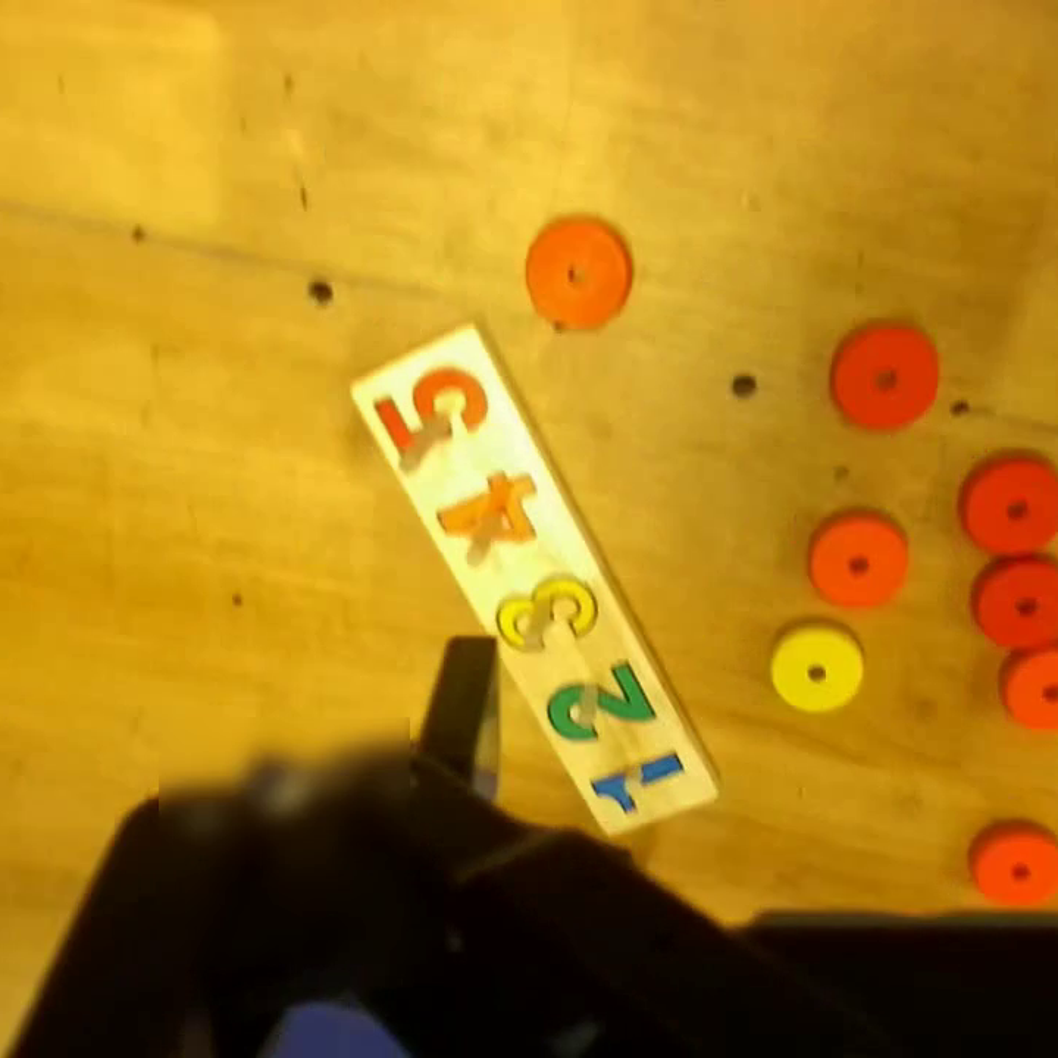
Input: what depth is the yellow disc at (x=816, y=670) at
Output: 42.9 cm
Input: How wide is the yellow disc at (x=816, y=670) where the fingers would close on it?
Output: 3.6 cm
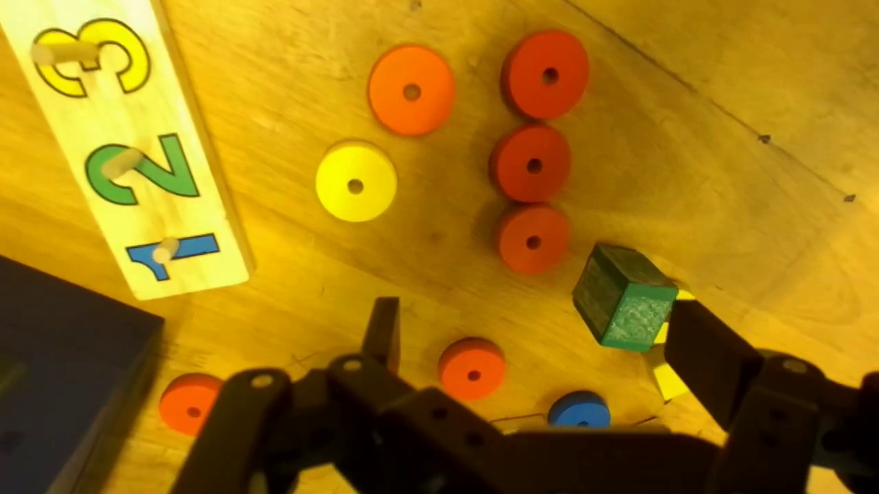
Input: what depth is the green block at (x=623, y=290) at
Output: 23.1 cm
